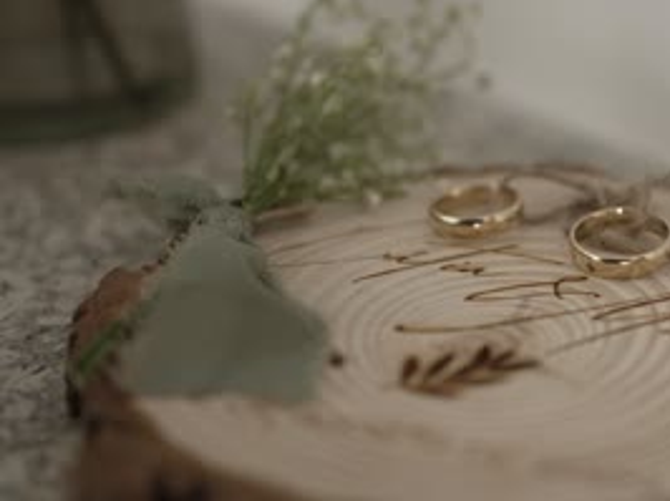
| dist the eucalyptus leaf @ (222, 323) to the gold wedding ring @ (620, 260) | 3.2 inches |
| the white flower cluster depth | 16.1 inches |
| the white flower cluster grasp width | 1.7 inches |
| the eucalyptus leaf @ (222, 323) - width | 1.3 inches |
